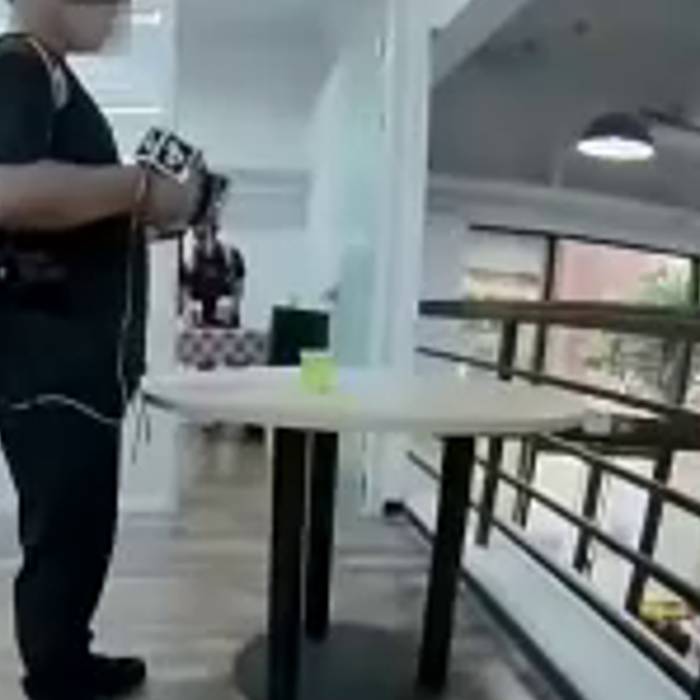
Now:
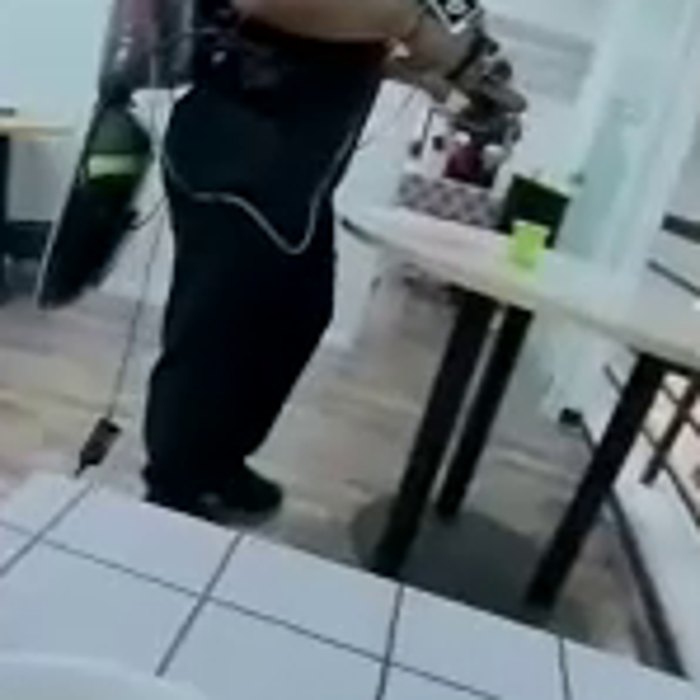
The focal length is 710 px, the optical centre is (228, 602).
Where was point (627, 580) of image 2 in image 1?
[499, 637]
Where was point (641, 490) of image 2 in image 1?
[482, 553]
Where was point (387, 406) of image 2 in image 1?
[224, 552]
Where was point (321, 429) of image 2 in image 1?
[168, 592]
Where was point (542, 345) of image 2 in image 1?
[350, 455]
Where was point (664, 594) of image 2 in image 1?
[536, 634]
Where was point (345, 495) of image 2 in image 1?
[215, 649]
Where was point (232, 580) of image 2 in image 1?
out of view
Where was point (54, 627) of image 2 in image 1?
out of view
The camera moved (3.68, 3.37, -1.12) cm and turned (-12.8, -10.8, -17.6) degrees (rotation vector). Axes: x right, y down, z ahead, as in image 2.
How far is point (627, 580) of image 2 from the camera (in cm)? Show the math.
Match in image 1: (499, 637)
Lens distortion: too large to triangulate
Estimated depth ≈ 189.6 cm
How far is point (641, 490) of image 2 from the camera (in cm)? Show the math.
Match in image 1: (482, 553)
Lens distortion: too large to triangulate
Estimated depth ≈ 220.5 cm
